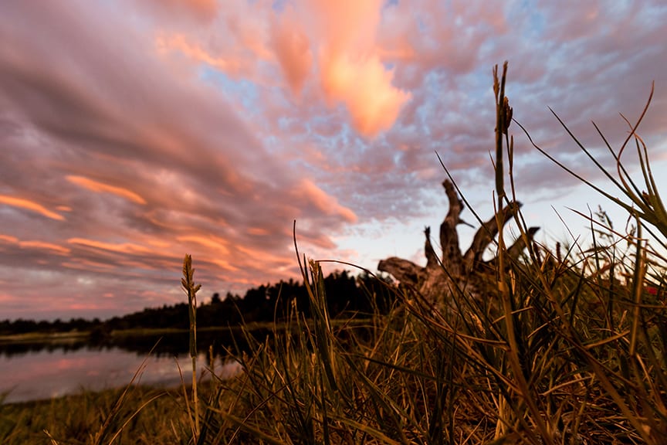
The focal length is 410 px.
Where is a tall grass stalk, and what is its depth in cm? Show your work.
Location: (193, 331)
Edge pixels: (188, 255), (196, 440)
Span in pixels = sqrt((196 - 188)**2 + (440 - 255)**2) = 185 px
True span ~ 29.5 cm
Distance = focal length * true span / span in pixels = 410 * 29.5 / 185 = 65.4 cm
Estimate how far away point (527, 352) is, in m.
0.642
